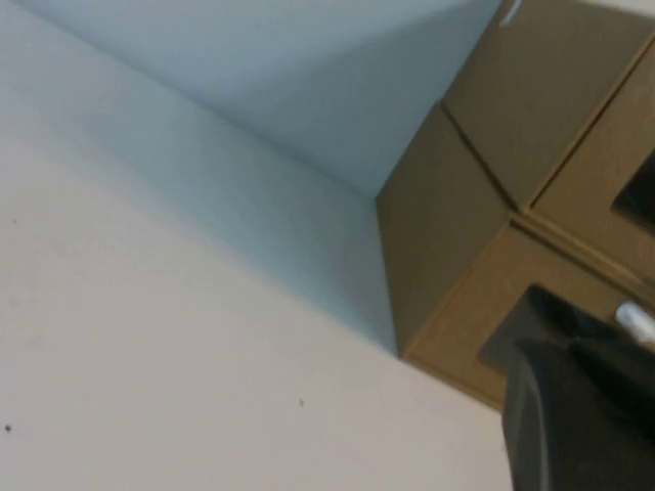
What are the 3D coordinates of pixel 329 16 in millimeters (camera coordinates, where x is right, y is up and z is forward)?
(-1, 216, 574)

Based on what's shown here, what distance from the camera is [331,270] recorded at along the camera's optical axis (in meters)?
0.44

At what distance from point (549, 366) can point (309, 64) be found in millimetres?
534

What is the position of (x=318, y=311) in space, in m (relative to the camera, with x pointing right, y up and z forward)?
(-0.007, -0.037, 0.382)

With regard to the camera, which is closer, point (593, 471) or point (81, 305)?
point (593, 471)

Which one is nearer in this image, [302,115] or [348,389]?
[348,389]

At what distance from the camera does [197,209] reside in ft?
1.37

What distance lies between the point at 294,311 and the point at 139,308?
9.9 centimetres

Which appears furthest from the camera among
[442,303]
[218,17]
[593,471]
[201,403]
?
[218,17]

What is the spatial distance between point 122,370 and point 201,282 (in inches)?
3.55

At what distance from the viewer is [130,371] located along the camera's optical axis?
0.856 ft

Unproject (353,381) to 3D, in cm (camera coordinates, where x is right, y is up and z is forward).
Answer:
(1.3, -7.1, 34.0)

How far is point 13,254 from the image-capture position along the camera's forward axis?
0.29m

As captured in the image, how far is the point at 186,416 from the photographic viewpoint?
0.26 m

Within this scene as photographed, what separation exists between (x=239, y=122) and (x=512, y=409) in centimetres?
54.4

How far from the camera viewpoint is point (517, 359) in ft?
0.37

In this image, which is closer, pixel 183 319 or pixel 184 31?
pixel 183 319

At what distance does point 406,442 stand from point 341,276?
0.15m

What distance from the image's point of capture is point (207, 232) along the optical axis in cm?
39.5

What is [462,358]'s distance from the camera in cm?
40.3

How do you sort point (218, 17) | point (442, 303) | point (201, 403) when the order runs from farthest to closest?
point (218, 17), point (442, 303), point (201, 403)

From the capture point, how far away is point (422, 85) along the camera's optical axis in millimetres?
603

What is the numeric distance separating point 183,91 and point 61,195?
0.931ft
